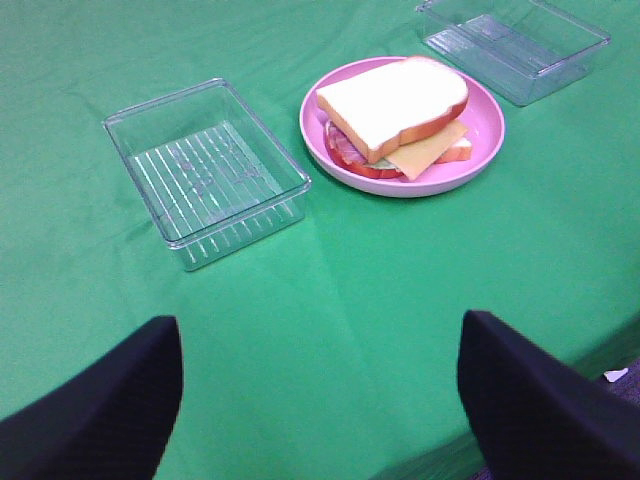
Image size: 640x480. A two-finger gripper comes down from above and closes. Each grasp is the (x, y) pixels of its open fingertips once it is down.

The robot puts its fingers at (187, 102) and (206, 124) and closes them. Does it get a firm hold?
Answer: Yes

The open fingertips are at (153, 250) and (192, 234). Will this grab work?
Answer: No

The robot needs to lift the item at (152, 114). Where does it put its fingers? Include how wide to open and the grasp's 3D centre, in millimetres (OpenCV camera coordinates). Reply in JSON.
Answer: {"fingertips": [[247, 160], [295, 155]], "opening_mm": 49, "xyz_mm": [-47, -61, 497]}

